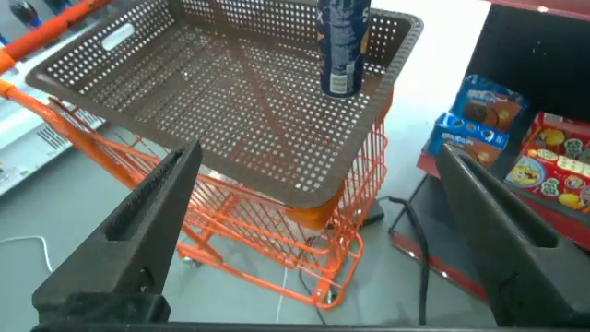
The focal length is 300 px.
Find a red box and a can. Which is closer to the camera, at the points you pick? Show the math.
Red box: at (548, 174), depth ~ 57.7 cm
Can: at (343, 19), depth ~ 36.5 cm
Depths: 36.5 < 57.7
Closer to the camera: can
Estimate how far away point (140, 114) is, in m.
0.504
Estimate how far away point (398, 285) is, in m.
1.006
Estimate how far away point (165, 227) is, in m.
0.096
